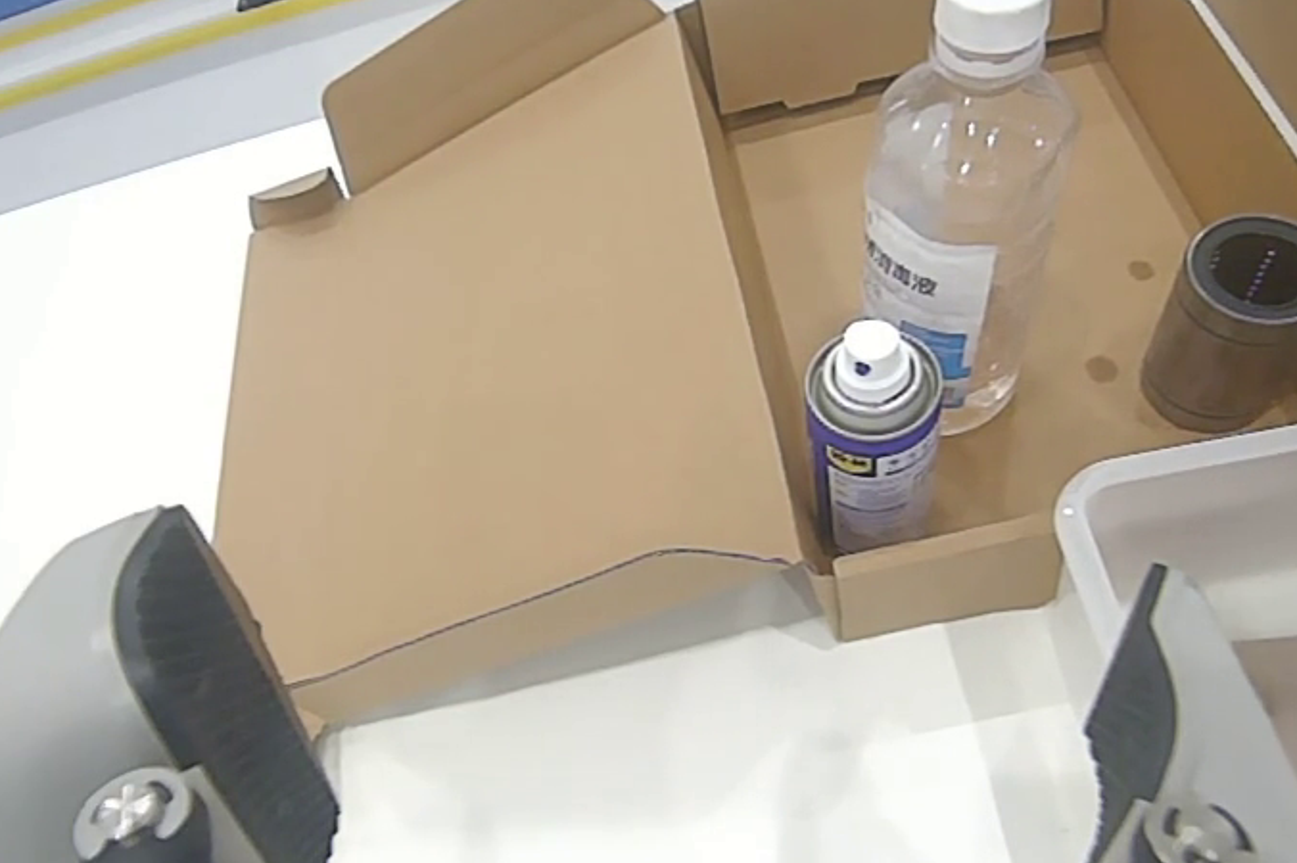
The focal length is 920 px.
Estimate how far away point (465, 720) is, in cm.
37.0
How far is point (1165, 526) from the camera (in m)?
0.289
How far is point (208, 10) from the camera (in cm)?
225.1
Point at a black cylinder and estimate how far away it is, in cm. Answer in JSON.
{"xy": [1253, 280], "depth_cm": 33.4}
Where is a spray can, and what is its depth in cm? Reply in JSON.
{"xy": [870, 386], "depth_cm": 28.2}
